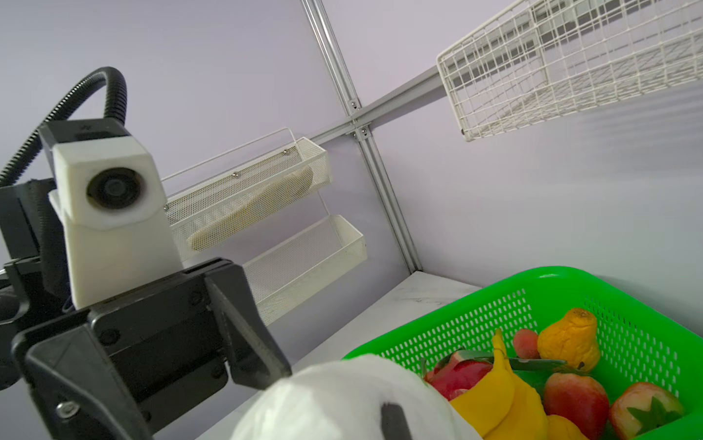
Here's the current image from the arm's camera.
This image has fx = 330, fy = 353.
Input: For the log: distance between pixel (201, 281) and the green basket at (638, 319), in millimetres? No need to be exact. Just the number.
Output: 392
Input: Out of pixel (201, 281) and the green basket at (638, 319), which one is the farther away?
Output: green basket at (638, 319)
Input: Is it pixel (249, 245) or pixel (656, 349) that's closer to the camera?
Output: pixel (656, 349)
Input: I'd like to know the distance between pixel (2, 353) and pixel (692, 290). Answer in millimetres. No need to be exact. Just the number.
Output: 627
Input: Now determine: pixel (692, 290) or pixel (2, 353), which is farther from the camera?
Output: pixel (692, 290)
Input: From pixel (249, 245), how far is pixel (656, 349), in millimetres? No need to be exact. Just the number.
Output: 663
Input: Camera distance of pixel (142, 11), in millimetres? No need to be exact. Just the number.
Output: 639
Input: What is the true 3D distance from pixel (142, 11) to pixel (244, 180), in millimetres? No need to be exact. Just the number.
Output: 323
